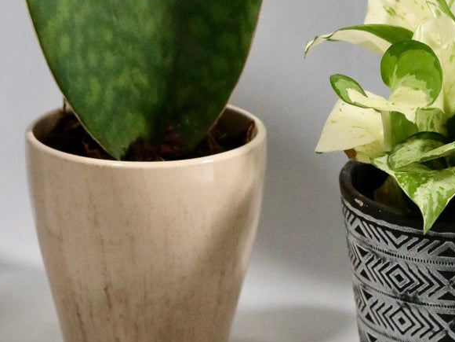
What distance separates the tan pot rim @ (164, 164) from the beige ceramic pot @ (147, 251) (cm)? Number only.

4.7

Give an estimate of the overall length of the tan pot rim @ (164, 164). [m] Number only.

0.123

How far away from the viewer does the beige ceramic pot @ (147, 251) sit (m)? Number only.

0.883

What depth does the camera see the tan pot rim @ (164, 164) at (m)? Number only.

0.877

